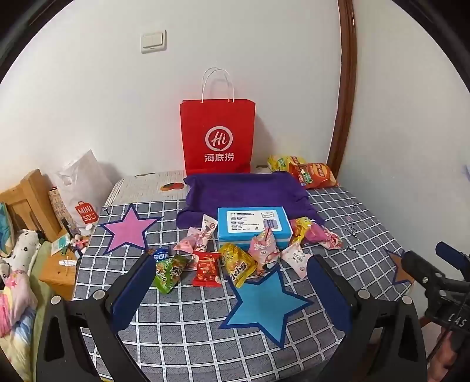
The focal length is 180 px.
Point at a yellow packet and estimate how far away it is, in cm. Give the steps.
Pixel: (240, 264)
Endpoints: (226, 271), (245, 252)
Apparent size = √((245 − 226)² + (271 − 252)²) = 27 px
Real size ≈ 5.2 cm
Depth = focal length × real size / apparent size = 180 × 5.2 / 27 = 34.7 cm
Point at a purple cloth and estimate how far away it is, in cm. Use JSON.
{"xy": [211, 191], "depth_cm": 56.8}
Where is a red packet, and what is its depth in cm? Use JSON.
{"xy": [208, 276], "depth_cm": 31.9}
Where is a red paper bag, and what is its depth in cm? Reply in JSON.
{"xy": [217, 129], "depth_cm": 51.4}
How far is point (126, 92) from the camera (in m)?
0.47
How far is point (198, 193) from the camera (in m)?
0.54
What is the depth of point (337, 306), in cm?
6.1
